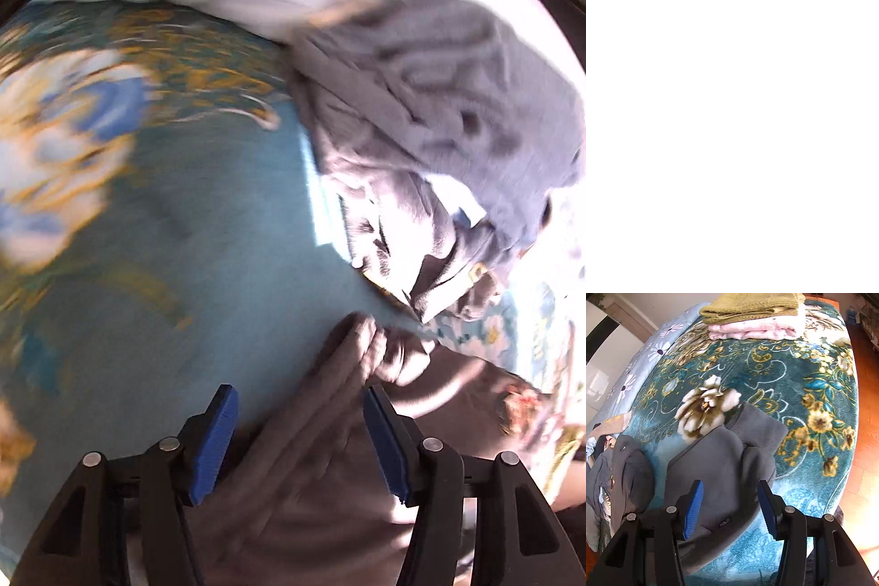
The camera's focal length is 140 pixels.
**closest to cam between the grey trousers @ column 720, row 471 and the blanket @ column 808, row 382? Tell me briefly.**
The grey trousers.

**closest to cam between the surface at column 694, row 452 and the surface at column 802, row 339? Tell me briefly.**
The surface at column 694, row 452.

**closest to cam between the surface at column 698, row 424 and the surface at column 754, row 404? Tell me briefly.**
The surface at column 754, row 404.

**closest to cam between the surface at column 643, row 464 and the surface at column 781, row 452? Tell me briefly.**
The surface at column 781, row 452.

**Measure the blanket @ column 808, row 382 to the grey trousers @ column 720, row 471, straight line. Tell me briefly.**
Close to 21.1 cm.

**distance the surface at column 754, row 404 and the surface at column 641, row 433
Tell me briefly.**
Looks like 36.4 cm.

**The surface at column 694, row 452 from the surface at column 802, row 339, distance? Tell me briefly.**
Close to 35.2 cm.

